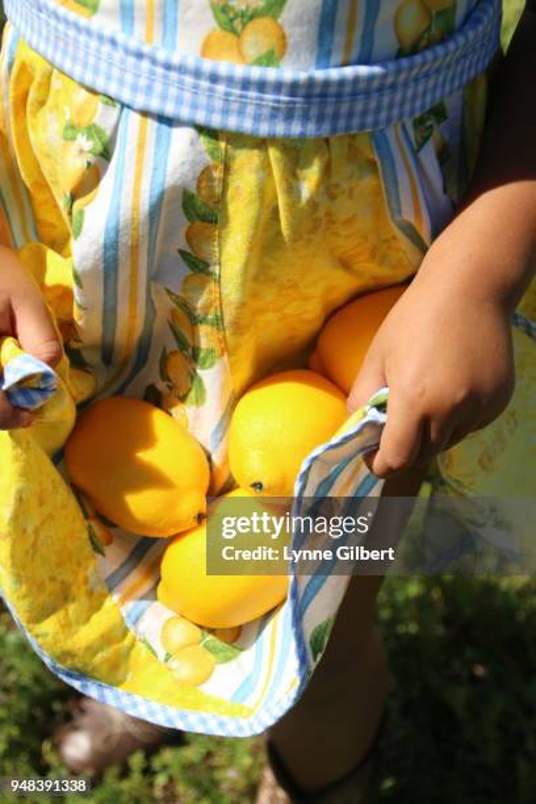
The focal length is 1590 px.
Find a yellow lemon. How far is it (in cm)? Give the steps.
Location: (138, 467)
Edges: (80, 415), (199, 519)
Size in pixels = √((199 − 80)² + (519 − 415)²) = 158 px
Actual size ≈ 8.0 cm
Depth = focal length × actual size / size in pixels = 1590 × 8.0 / 158 = 80.5 cm
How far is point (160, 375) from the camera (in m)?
0.83
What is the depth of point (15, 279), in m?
0.76
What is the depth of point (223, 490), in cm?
84.0
